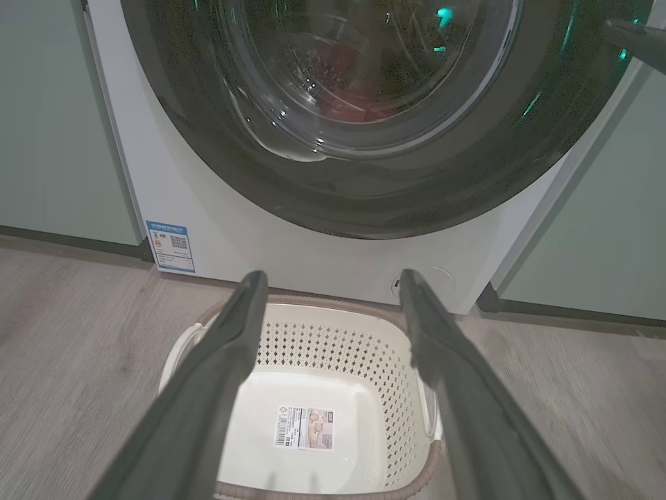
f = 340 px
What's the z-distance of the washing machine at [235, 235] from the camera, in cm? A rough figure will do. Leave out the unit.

59

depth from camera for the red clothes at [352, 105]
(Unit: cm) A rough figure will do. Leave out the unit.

44

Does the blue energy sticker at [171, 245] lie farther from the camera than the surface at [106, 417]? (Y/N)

Y

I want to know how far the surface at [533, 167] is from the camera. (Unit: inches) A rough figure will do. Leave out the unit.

16

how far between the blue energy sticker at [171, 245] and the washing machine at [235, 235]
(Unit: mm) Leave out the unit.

131

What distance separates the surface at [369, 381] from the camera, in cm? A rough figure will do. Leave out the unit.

55

